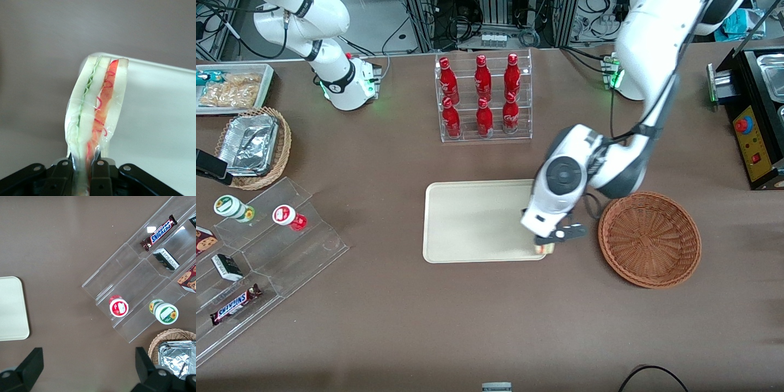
Query: Which of these two is further from the camera: the spot at pixel x=38, y=109, the sandwich seen at x=96, y=106?
Result: The spot at pixel x=38, y=109 is the more distant one.
Query: Which is farther out, the spot at pixel x=37, y=75 or the spot at pixel x=107, y=99?
Result: The spot at pixel x=37, y=75 is farther.
Query: What distance separates the sandwich seen at x=96, y=106 from the spot at pixel x=107, y=99?
Result: Straight line: 1.3cm.
Query: Tell me the distance from the viewpoint to the spot at pixel x=55, y=120.
Result: Its depth is about 29.0cm.
Query: Estimate the distance between the camera and the spot at pixel x=132, y=158.
Result: 30.2cm.
